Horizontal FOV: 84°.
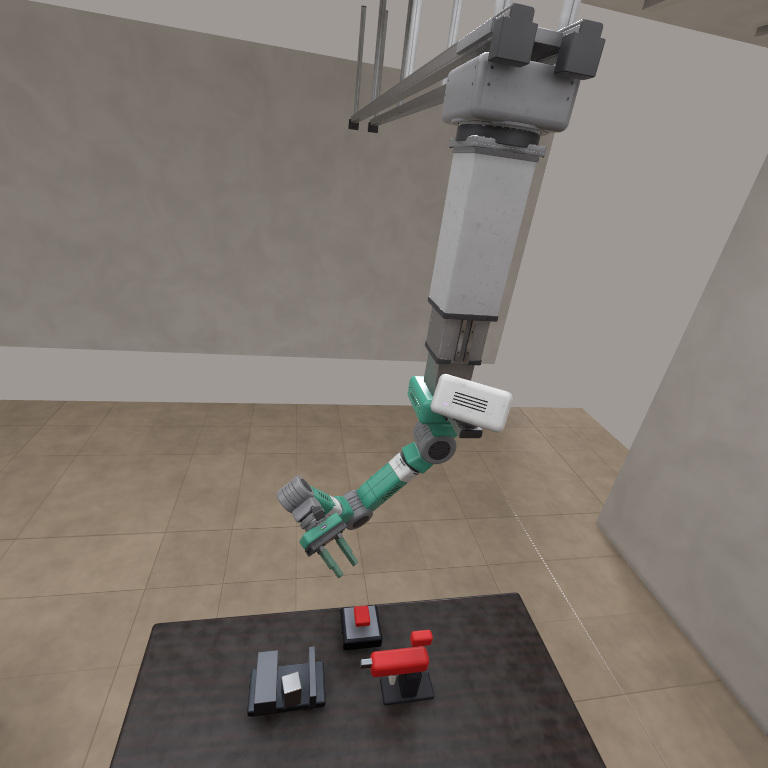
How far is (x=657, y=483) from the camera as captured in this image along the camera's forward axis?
2.670 meters

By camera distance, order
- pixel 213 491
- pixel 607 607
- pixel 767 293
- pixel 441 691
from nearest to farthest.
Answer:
pixel 441 691 → pixel 767 293 → pixel 607 607 → pixel 213 491

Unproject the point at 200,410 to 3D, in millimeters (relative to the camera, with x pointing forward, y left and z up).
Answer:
(3908, 1680, -243)

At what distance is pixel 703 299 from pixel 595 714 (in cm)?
222.3

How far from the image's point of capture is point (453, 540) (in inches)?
113.54

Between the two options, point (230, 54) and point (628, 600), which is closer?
point (628, 600)

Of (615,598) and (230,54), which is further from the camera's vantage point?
(230,54)

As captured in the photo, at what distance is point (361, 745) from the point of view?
1179mm

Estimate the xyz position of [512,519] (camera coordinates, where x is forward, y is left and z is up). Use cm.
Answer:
(313.2, -94.3, -99.4)

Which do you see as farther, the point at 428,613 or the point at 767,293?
the point at 767,293

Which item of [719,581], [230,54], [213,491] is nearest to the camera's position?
[719,581]

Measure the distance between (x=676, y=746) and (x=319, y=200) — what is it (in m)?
4.765

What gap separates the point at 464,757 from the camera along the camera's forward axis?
1.183 m

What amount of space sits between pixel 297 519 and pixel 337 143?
13.595ft

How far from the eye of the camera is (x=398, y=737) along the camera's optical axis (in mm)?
1206

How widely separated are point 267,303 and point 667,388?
387.8cm

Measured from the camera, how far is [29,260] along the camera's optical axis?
13.812 ft

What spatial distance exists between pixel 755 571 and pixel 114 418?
4.450 meters

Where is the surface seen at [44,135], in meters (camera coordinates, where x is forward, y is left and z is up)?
(3.779, 3.005, 2.200)

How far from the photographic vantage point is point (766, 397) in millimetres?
2069

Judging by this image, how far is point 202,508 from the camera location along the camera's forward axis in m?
2.869

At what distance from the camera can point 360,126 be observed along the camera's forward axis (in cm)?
417.0

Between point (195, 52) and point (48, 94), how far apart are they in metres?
1.302
